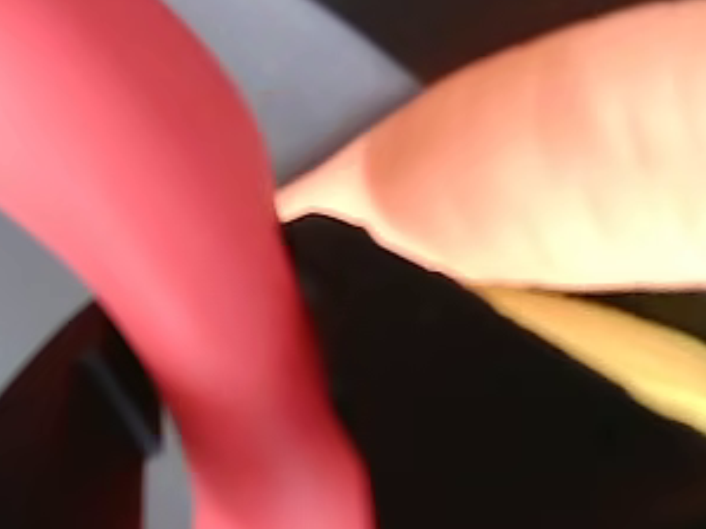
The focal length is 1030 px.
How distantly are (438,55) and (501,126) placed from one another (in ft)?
0.11

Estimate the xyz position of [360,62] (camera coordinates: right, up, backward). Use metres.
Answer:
(0.001, 0.037, -0.186)

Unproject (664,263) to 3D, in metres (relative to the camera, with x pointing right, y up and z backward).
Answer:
(0.047, 0.001, -0.148)

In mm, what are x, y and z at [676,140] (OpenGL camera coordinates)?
(45, 18, -136)

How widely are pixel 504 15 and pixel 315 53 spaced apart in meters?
0.04

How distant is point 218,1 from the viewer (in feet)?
0.61

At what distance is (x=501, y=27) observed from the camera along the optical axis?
0.17 m

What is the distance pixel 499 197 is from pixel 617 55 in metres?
0.03

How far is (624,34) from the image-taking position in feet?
0.47

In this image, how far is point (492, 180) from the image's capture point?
6.09 inches

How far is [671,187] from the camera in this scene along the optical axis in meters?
0.14

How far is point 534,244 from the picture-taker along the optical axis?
158 mm

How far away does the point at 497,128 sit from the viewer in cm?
15.2

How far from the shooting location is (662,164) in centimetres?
13.8

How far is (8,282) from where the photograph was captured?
25.1cm
